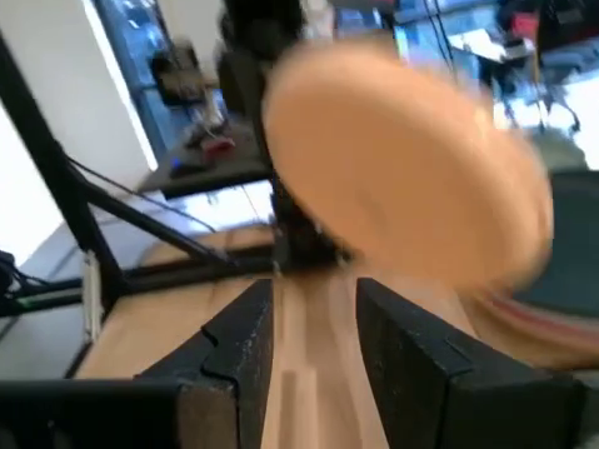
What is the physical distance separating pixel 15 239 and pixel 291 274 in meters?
3.111

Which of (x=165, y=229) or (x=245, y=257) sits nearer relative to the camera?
(x=165, y=229)

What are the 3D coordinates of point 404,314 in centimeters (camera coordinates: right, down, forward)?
(2.1, 1.8, 8.2)

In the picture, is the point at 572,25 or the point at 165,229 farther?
the point at 572,25

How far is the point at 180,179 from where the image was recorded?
1042mm

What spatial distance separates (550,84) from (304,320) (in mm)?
3189

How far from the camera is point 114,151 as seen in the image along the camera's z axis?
11.520 feet

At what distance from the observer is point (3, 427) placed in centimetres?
3.5

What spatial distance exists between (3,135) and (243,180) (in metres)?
2.922

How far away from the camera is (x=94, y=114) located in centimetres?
336.2

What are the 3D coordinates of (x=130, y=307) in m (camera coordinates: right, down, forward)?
(-0.304, 0.148, 0.714)

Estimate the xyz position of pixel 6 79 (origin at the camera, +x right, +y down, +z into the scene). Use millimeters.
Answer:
(-414, -205, 550)

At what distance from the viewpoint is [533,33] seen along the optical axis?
211.1cm

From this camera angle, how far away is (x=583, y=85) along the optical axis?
3031 mm

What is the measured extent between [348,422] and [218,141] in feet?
2.967

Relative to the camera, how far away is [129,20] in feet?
10.956

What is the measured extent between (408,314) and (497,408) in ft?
0.103

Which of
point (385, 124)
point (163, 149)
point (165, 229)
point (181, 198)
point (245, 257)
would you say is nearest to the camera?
point (385, 124)

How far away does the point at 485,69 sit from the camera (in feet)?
8.987

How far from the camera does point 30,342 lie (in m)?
2.138

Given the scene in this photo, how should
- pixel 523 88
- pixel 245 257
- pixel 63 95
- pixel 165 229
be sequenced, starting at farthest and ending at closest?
1. pixel 63 95
2. pixel 523 88
3. pixel 245 257
4. pixel 165 229

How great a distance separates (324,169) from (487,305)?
18.0cm

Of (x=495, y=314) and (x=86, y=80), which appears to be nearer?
(x=495, y=314)
